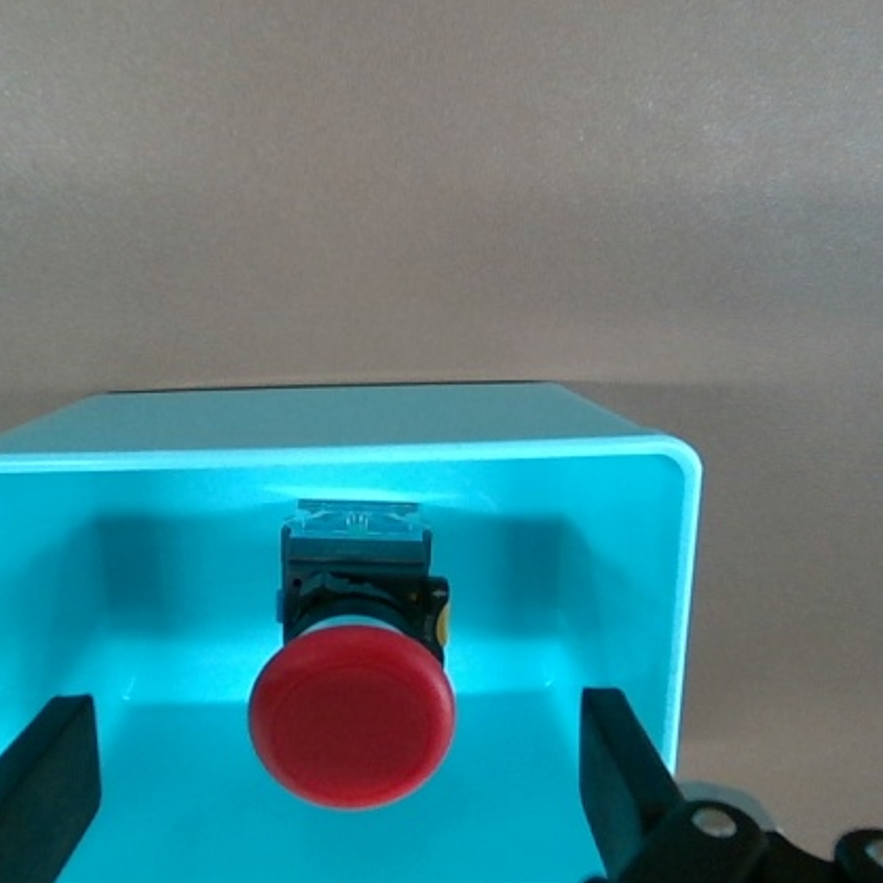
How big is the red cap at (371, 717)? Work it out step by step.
Physical span: about 3.7 cm
Edges: (250, 717), (453, 717)
Apparent span = 453 - 250 = 203 px
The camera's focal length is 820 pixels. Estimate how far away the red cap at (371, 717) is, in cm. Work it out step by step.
Depth = focal length * physical span / apparent span = 820 * 3.7 / 203 = 14.9 cm
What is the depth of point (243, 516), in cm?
22.2
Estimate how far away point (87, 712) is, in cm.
14.7
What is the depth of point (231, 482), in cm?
21.8
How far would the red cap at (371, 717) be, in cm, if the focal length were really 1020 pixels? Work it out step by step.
Depth = focal length * physical span / apparent span = 1020 * 3.7 / 203 = 18.6 cm
